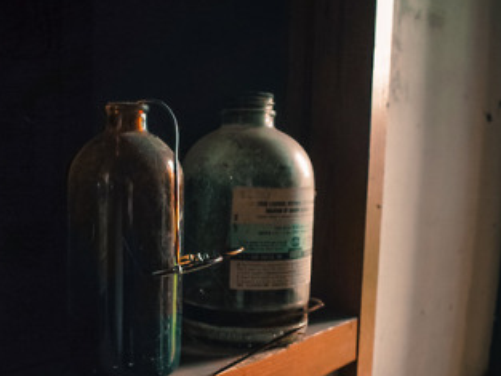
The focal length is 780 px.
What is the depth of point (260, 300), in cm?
56.9
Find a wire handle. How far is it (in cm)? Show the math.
Position in the image: (184, 258)
Endpoints: (159, 100), (196, 271)
Span in the image = √((196 - 159)² + (271 - 100)²) = 175 px
True span ≈ 12.1 cm
Depth = focal length × true span / span in the image = 780 × 12.1 / 175 = 53.9 cm
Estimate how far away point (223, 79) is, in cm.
68.3
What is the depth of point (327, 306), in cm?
68.9
